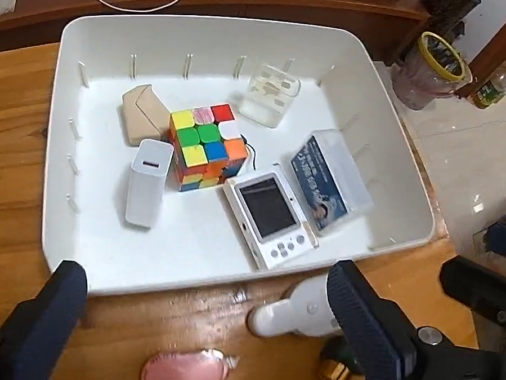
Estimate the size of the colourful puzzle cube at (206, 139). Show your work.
True size ≈ 6.9 cm
Edge pixels: (199, 107), (216, 184)
Apparent size = √((216 − 199)² + (184 − 107)²) = 79 px
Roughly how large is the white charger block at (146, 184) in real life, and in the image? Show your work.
True size ≈ 7.0 cm
Edge pixels: (137, 225), (156, 140)
Apparent size = √((156 − 137)² + (225 − 140)²) = 87 px
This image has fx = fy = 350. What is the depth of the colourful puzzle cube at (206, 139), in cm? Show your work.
Depth = focal length × true size / apparent size = 350 × 6.9 / 79 = 30.6 cm
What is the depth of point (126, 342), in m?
0.254
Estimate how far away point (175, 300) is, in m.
0.276
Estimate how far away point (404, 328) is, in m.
0.073
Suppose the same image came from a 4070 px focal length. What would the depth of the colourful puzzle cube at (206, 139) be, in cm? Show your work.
Depth = focal length × true size / apparent size = 4070 × 6.9 / 79 = 355.5 cm
